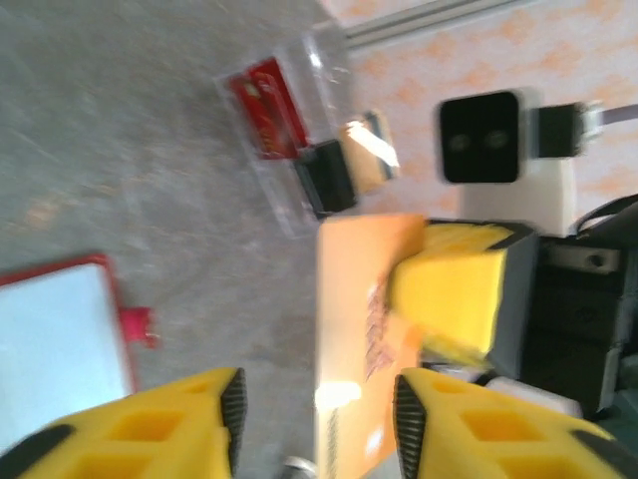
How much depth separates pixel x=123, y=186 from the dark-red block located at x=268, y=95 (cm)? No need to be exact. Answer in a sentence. The dark-red block located at x=268, y=95 is more remote from the camera than pixel x=123, y=186 by 10 centimetres.
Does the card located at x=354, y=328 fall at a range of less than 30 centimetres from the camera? Yes
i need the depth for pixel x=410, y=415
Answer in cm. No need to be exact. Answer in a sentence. In this image, the depth of pixel x=410, y=415 is roughly 8 centimetres.
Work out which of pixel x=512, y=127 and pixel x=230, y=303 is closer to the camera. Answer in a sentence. Of the two, pixel x=512, y=127 and pixel x=230, y=303, the one nearest the camera is pixel x=512, y=127.
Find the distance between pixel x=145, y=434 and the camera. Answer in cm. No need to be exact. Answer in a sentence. The camera depth at pixel x=145, y=434 is 7 centimetres.
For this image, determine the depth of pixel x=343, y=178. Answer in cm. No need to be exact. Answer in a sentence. The distance between the lens and pixel x=343, y=178 is 44 centimetres.
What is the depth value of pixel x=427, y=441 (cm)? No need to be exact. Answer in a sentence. The distance from the camera to pixel x=427, y=441 is 7 centimetres.
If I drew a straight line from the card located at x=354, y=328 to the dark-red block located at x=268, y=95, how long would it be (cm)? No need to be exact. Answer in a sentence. Measured point to point, the card located at x=354, y=328 and the dark-red block located at x=268, y=95 are 30 centimetres apart.
